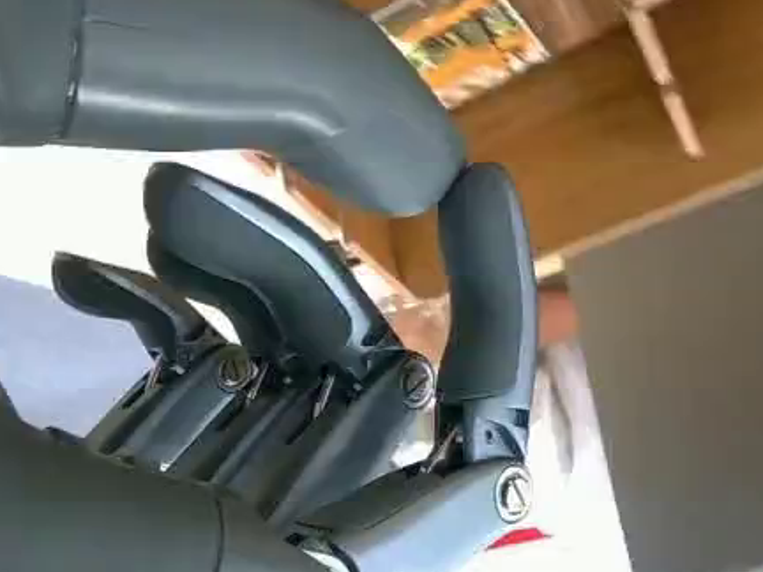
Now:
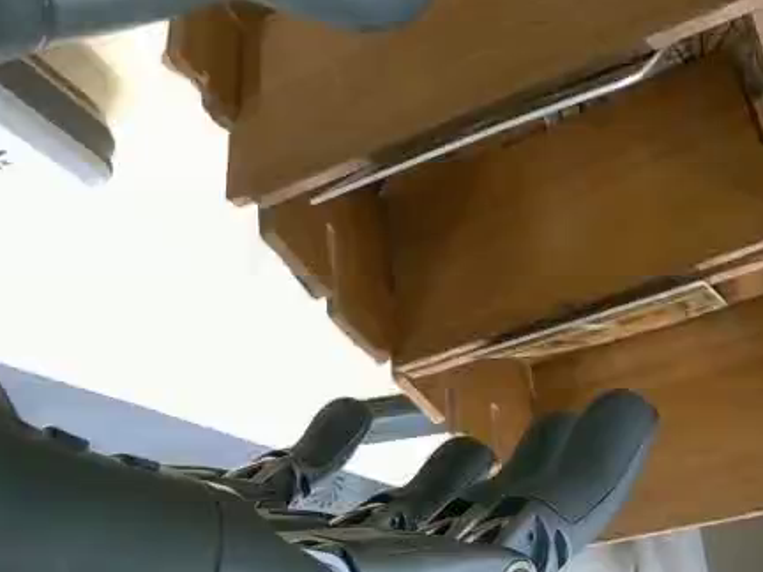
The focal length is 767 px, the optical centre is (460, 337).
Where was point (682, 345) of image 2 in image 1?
[513, 102]
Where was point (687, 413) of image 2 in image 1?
[520, 164]
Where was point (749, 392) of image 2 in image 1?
[574, 134]
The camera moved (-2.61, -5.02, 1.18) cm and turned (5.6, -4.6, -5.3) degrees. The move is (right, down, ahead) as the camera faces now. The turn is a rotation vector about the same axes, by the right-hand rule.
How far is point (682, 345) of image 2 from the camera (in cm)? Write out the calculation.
Match in image 1: (513, 102)
Lens distortion: small
Without the rotation = (513, 102) rotated by (-5.6, 4.6, 5.3) degrees = (591, 189)
Parallax in y = 189 - 345 = -156 px
Pixels from centre = 189 - 337 = -148 px
Depth = (focal length * move down - pixels from centre * move ahead) / parallax = (767 * (-5.02) - (-148) * 1.18) / (-156) = (-3850.34 - (-174.64)) / (-156) = -3675.7 / (-156) = 23.6 cm
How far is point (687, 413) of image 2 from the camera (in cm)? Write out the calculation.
Match in image 1: (520, 164)
Lens distortion: small
Without the rotation = (520, 164) rotated by (-5.6, 4.6, 5.3) degrees = (593, 249)
Parallax in y = 249 - 413 = -164 px
Pixels from centre = 249 - 337 = -88 px
Depth = (focal length * move down - pixels from centre * move ahead) / parallax = (767 * (-5.02) - (-88) * 1.18) / (-164) = (-3850.34 - (-103.84)) / (-164) = -3746.5 / (-164) = 22.8 cm
